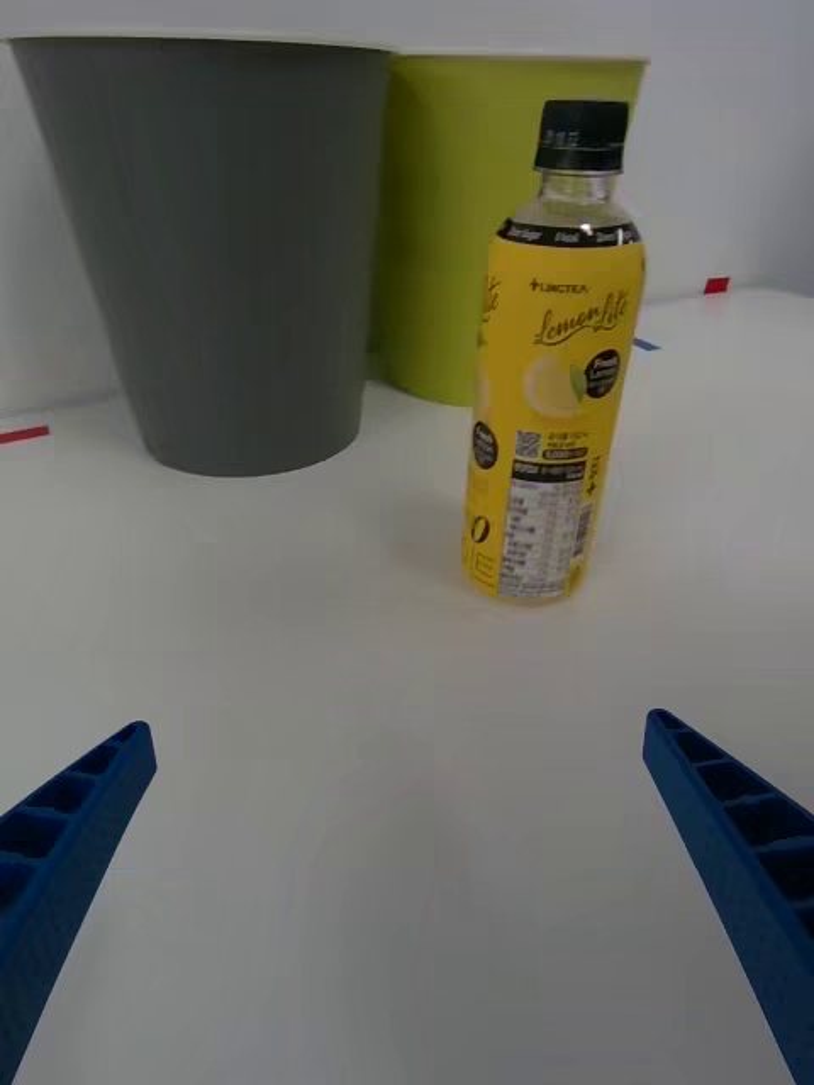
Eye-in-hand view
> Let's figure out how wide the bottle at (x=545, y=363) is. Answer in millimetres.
approx. 60 mm
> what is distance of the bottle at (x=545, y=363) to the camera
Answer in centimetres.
approx. 25.6 cm
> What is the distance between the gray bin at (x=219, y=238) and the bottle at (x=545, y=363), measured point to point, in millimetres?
approx. 192 mm
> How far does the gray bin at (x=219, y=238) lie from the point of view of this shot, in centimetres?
approx. 34.0 cm
